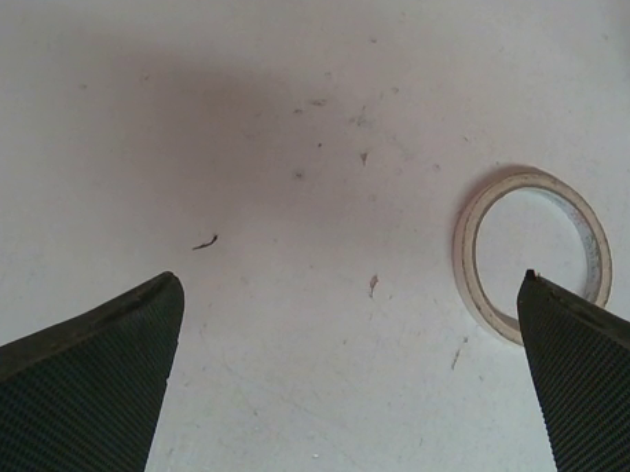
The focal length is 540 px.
Point (147,439) or point (387,212), which one's closer? Tell me briefly. Answer: Point (147,439) is the nearer one.
I want to know how far point (26,452) is from the camera. Tell me briefly. Answer: Approximately 8.2 centimetres.
Quick one: depth of point (164,168)? Tell me briefly. Answer: It's about 24.4 centimetres away.
Point (454,32) or point (301,358): which one is farther away from the camera? Tell me briefly. Answer: That's point (454,32).
Compute the depth of point (410,141) in camera coordinates. Tell me briefly. Answer: Maybe 27.4 centimetres.
Estimate the true distance between point (301,358) and point (410,141). Tell me briefly. Answer: Best guess: 12.1 centimetres.
